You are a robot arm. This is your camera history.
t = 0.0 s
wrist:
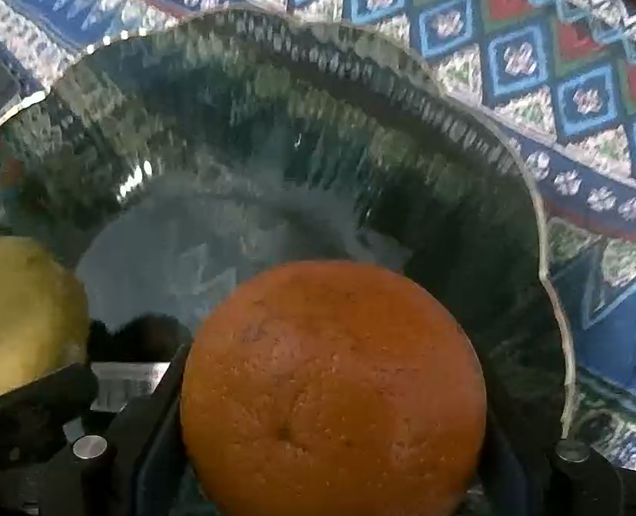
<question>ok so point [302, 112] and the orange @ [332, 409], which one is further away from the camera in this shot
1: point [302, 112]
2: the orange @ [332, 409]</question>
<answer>1</answer>
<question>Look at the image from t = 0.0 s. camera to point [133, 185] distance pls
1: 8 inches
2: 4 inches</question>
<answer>1</answer>
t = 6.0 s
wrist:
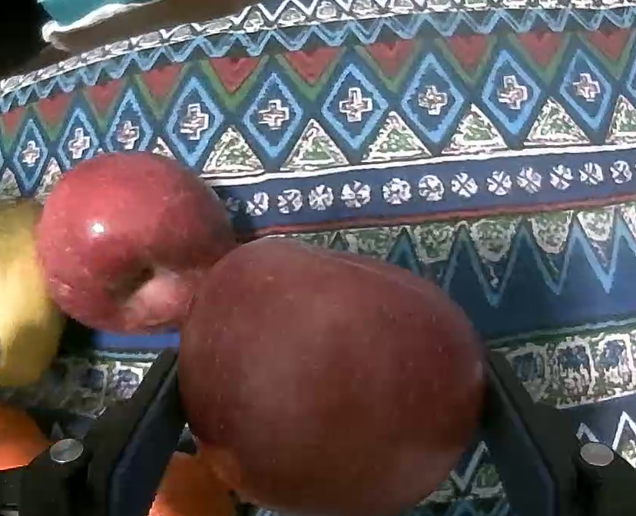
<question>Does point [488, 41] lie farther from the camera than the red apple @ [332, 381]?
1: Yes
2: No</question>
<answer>1</answer>
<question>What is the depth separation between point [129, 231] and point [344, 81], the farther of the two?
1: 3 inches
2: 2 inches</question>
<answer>2</answer>
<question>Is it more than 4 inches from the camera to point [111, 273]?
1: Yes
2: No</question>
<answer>1</answer>
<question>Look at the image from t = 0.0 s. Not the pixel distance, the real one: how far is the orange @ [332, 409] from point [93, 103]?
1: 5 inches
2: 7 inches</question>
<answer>2</answer>
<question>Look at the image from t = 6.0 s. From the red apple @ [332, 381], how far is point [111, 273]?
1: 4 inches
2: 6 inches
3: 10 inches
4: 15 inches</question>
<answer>1</answer>
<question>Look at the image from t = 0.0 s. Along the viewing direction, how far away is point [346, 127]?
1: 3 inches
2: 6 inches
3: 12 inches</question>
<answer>2</answer>
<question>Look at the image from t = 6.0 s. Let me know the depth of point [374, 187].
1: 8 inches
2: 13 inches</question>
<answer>1</answer>
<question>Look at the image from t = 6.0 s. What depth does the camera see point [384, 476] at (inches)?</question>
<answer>4 inches</answer>
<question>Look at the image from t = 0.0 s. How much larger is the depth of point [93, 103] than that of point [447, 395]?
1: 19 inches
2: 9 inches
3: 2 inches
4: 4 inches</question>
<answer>4</answer>
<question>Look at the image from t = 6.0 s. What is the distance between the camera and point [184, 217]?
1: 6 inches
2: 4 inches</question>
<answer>1</answer>
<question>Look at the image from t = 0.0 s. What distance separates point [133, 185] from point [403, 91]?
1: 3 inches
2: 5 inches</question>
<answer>2</answer>
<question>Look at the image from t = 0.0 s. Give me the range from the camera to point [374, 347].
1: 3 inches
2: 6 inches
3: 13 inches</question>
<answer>1</answer>
